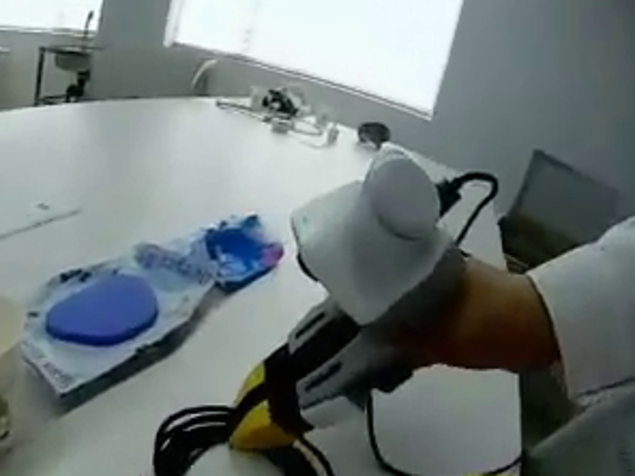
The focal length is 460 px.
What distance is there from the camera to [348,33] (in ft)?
7.784

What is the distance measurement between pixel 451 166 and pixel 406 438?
2.158 meters

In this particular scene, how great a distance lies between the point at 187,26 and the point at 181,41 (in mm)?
114

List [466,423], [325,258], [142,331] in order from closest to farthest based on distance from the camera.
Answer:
[325,258]
[142,331]
[466,423]

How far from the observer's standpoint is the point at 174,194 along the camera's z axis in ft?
2.164

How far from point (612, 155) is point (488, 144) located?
0.703 metres

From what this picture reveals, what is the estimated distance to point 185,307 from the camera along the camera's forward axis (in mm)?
379

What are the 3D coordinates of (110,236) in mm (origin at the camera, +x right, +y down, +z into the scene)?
(-237, -5, 483)

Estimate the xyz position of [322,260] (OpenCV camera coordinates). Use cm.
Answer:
(0.3, 1.1, 21.6)

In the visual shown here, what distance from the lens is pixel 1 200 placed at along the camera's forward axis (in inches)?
19.10

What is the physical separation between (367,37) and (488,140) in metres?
0.847

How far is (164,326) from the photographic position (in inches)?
13.82

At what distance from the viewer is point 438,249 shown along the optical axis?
210 millimetres

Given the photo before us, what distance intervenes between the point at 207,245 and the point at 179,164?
0.403m

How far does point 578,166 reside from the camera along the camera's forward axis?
205.9 centimetres

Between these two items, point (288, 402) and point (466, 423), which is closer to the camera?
point (288, 402)

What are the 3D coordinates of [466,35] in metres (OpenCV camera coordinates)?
(0.804, -1.055, 2.104)

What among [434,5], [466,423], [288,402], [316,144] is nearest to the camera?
[288,402]

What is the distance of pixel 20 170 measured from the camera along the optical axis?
590mm

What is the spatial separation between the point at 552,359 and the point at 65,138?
0.894m

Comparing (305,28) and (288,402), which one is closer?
(288,402)

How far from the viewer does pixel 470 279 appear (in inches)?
8.80

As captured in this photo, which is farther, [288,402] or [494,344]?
[288,402]
